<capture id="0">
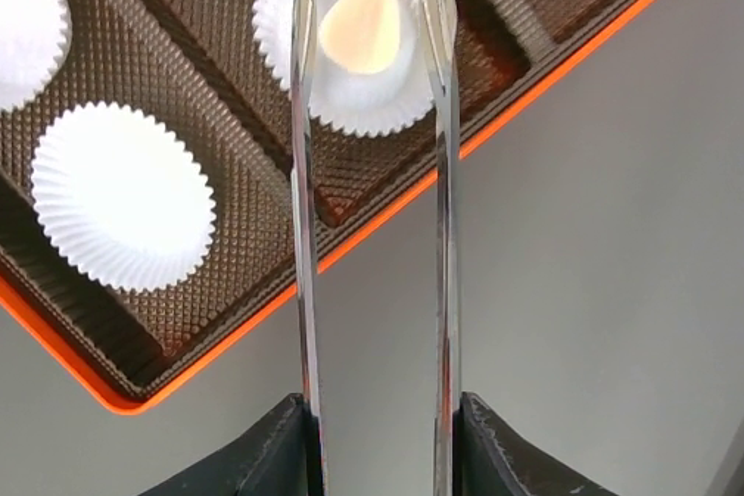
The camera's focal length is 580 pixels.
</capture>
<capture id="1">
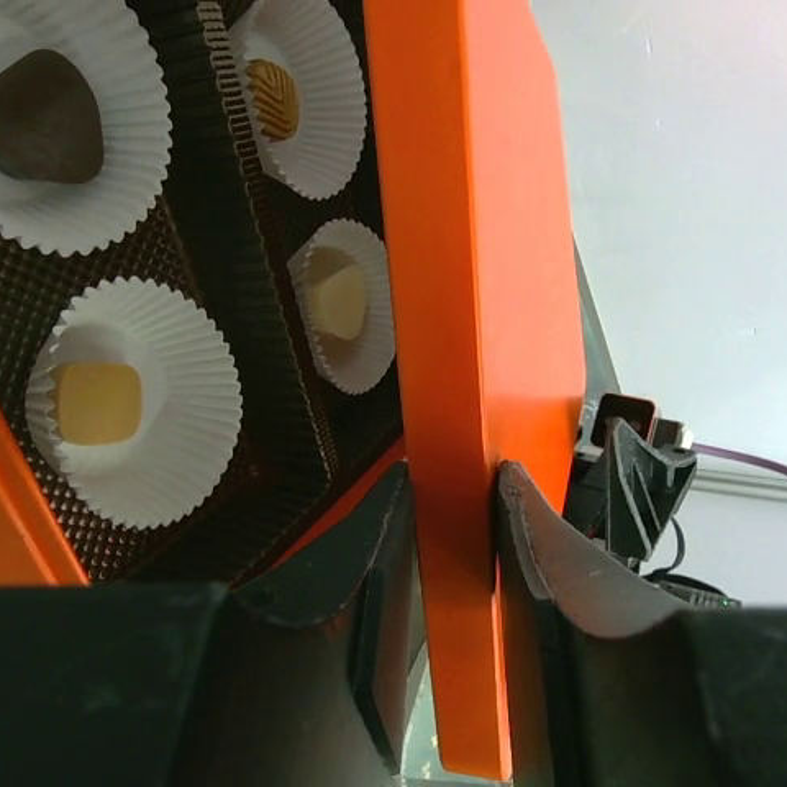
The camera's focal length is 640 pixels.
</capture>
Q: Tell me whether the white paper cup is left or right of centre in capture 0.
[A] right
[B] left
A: B
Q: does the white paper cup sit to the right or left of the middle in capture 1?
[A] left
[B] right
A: A
